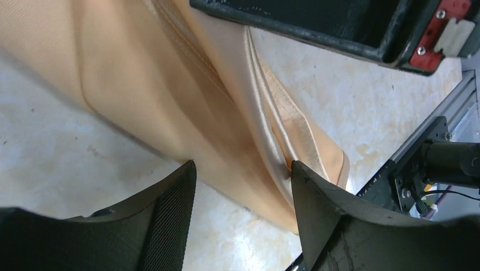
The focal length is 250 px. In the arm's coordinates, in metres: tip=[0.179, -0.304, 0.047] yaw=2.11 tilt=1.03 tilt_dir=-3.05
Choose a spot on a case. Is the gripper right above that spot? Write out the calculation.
Case: at (170, 101)
Where the gripper would land: (221, 163)
Error right in the image ≈ -0.036 m
Error up in the image ≈ 0.040 m
Image right, in the arm's axes = (cos(yaw), sin(yaw)) = (cos(2.11), sin(2.11)) = (-0.513, 0.858)
Image up, in the arm's axes = (-sin(yaw), cos(yaw)) = (-0.858, -0.513)
Move = error right * image right + error up * image up = -0.036 * (-0.513, 0.858) + 0.040 * (-0.858, -0.513) = (-0.016, -0.051) m
New position = tip + move = (0.179, -0.304) + (-0.016, -0.051) = (0.163, -0.355) m
Length of the move = sqrt((-0.016)^2 + (-0.051)^2) = 0.053 m
Lined up (within 0.02 m)? 0.053 >= 0.02, so no
